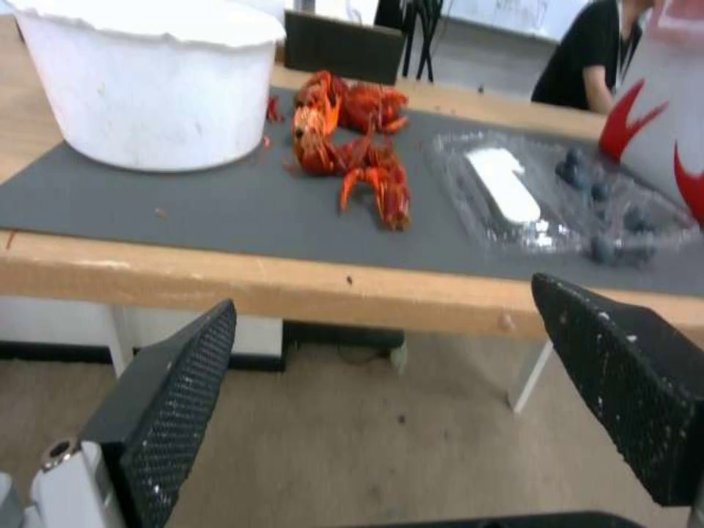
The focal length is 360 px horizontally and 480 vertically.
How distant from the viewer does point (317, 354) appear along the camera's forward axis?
4.181 ft

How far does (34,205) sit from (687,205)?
0.697 metres

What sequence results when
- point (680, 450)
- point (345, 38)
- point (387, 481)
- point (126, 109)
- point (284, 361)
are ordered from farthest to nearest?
point (284, 361), point (387, 481), point (345, 38), point (126, 109), point (680, 450)

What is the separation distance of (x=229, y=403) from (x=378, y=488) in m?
0.485

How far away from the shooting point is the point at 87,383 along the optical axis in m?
1.091

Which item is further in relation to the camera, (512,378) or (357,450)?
(512,378)

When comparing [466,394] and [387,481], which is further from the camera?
[466,394]

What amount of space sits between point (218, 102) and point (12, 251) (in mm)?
161

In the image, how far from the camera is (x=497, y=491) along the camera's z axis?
40.48 inches

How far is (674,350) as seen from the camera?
0.075 meters

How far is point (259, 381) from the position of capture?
1.162 m

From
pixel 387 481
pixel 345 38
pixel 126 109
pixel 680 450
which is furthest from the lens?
pixel 387 481

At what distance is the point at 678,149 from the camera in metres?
0.471

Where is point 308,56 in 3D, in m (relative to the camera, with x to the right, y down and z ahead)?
(-0.081, -0.313, 0.681)

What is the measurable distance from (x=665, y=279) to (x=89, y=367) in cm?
140.6

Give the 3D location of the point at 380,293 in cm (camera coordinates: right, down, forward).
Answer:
(2.1, 1.1, 24.5)

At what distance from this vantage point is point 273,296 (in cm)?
23.7

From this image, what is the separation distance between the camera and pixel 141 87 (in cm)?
26.7

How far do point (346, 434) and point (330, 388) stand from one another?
145 millimetres

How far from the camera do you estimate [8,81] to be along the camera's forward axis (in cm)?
40.7

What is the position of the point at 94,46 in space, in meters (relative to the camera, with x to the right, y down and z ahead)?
(-0.183, -0.122, 0.250)

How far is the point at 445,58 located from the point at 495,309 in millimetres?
2780

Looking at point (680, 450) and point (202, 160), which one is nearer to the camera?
point (680, 450)
